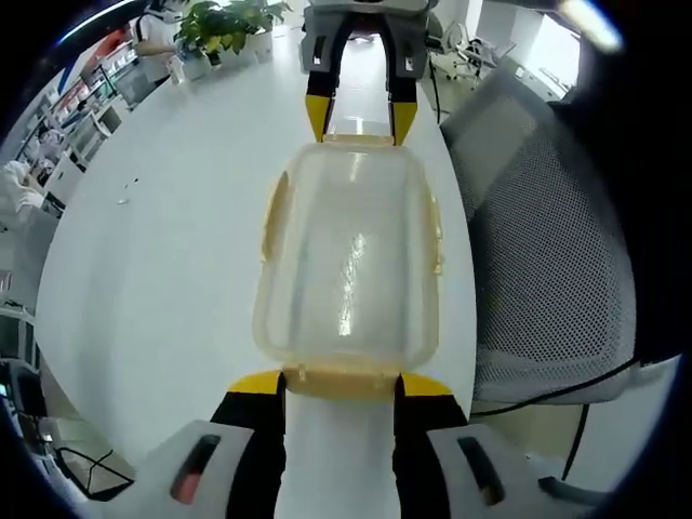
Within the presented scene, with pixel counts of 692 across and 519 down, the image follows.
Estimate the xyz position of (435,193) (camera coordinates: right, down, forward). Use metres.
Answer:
(0.120, -0.097, 0.271)

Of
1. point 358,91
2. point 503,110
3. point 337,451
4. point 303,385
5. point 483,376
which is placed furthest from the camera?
point 358,91

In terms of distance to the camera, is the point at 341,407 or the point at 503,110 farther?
the point at 503,110

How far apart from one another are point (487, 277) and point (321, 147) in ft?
0.78

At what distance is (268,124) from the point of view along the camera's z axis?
1.075ft

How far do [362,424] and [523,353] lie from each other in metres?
0.17

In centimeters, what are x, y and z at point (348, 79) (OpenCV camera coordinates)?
(1.3, -43.5, 39.8)

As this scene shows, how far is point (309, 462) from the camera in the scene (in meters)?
0.16

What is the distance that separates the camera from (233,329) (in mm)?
210

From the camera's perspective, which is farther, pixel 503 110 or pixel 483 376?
pixel 503 110

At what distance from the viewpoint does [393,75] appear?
128 mm

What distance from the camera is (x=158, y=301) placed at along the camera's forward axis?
0.22m

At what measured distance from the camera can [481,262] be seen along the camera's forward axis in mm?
257

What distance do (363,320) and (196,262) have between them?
8.25 inches

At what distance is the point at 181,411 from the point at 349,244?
264mm

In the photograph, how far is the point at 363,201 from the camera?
0.621 feet

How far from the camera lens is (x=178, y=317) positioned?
21.2cm

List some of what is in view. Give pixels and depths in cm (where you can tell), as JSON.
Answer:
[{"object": "clear plastic container", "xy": [346, 260]}, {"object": "white table", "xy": [162, 250], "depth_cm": 24.3}, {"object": "grey mesh office chair", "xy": [541, 250]}]
